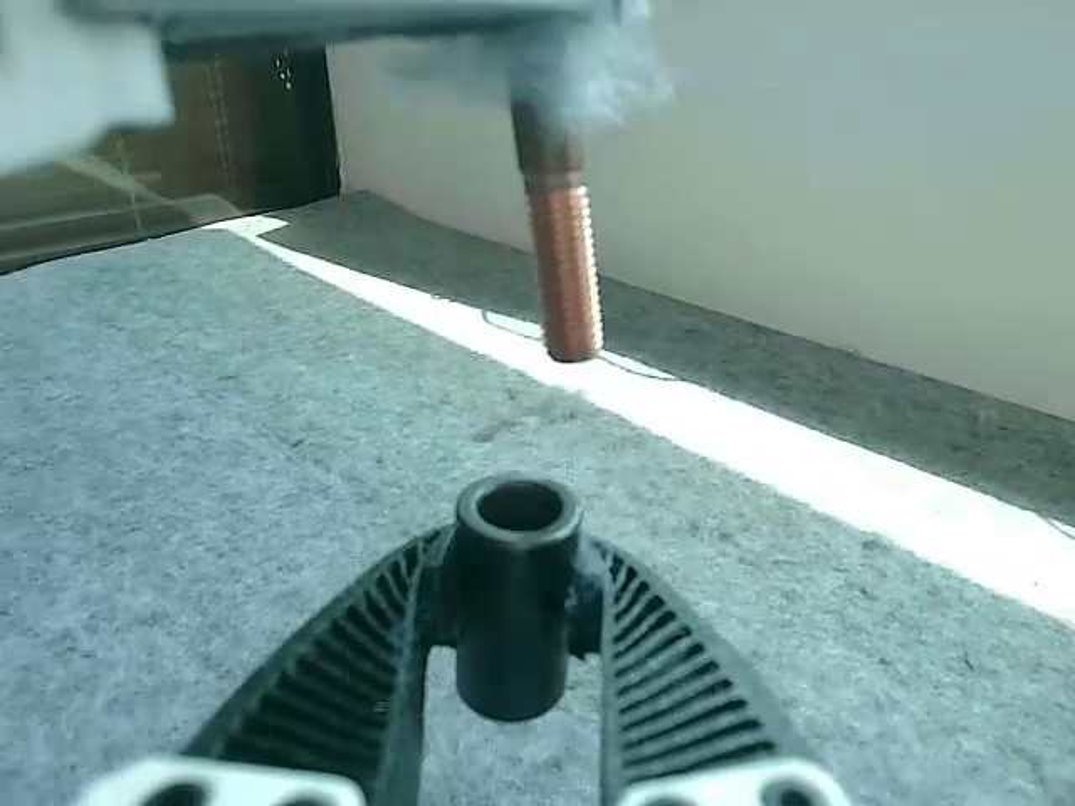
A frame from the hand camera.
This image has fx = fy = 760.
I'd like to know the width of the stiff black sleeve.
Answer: 0.019 m.
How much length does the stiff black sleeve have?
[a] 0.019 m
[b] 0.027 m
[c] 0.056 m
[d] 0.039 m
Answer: d
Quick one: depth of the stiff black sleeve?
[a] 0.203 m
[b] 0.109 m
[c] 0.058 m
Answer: b
